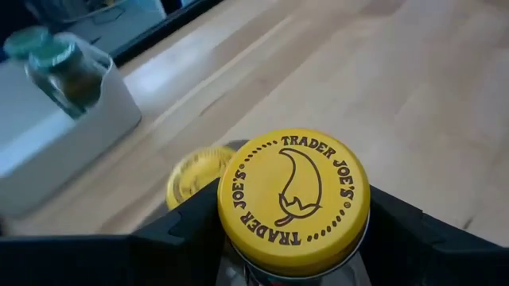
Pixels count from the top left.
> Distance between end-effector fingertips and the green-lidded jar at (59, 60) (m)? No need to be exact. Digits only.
0.26
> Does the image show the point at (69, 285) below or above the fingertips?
below
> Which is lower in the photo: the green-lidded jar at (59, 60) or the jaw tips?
the jaw tips
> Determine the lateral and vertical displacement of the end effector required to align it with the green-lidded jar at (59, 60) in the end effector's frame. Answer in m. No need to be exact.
left by 0.20; up by 0.05
